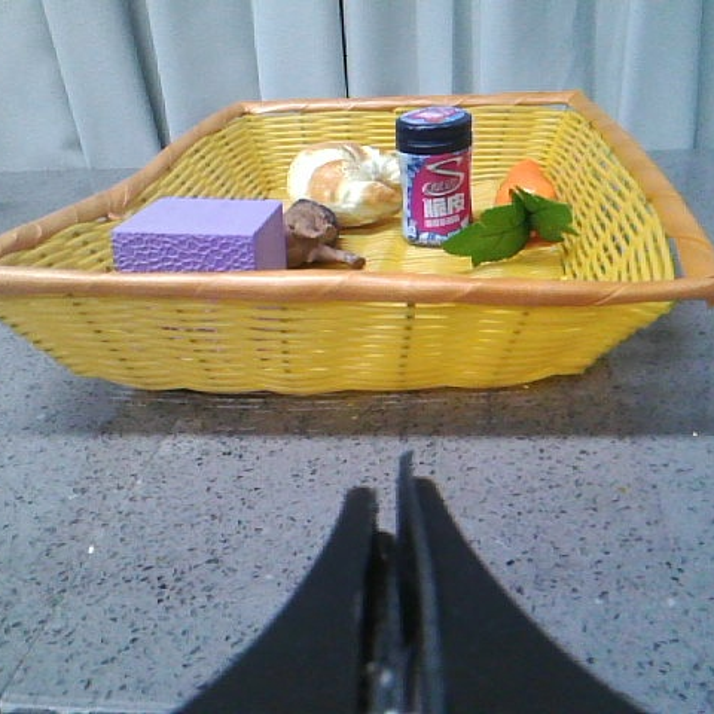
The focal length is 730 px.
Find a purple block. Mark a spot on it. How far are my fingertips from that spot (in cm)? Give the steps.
Where the fingertips would meet: pixel (397, 540), depth ≈ 11.7 cm
Purple block: pixel (177, 234), depth ≈ 30.1 cm
Forward = object depth − fingertip depth = 30.1 − 11.7 = 18.4 cm
Right of the fingertips ≈ -8.6 cm
Down from the fingertips ≈ -7.5 cm
Distance = √(forward² + right² + down²) = √(18.4² + (-8.6)² + (-7.5)²) = 21.7 cm
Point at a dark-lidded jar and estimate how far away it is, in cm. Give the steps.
Location: (435, 134)
Edges: (433, 106), (433, 244)
Size in the image = 244 − 106 = 138 px
Actual size ≈ 8.5 cm
Distance = focal length × actual size ÷ size in the image = 730 × 8.5 ÷ 138 = 45.0 cm
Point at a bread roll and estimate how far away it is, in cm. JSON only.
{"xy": [348, 177], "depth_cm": 48.8}
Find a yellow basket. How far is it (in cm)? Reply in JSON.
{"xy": [418, 320], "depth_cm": 25.9}
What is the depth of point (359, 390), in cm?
31.5
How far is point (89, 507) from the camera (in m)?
0.262
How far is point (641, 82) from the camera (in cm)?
69.3
